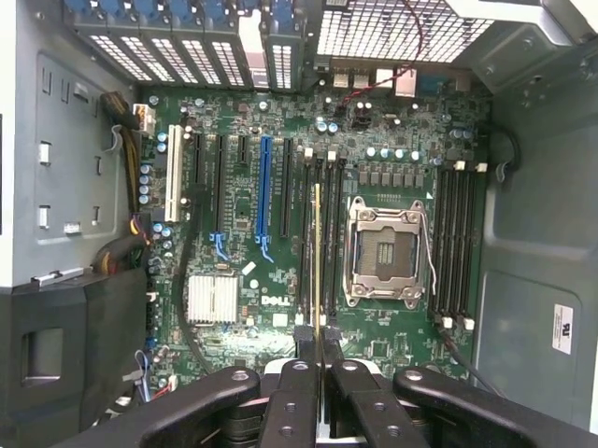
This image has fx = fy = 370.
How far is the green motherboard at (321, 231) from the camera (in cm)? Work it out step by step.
True span ≈ 30.5 cm
Edge pixels: (154, 235), (481, 229)
Span in the image = √((481 − 154)² + (235 − 229)²) = 327 px
Depth = focal length × true span ÷ span in the image = 370 × 30.5 ÷ 327 = 34.5 cm
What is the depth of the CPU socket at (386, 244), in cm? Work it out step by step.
True span ≈ 8.3 cm
Edge pixels: (383, 298), (389, 209)
Span in the image = √((389 − 383)² + (298 − 209)²) = 89 px
Depth = focal length × true span ÷ span in the image = 370 × 8.3 ÷ 89 = 34.5 cm
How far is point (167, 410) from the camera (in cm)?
8.5
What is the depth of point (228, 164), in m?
0.34
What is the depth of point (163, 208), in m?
0.34
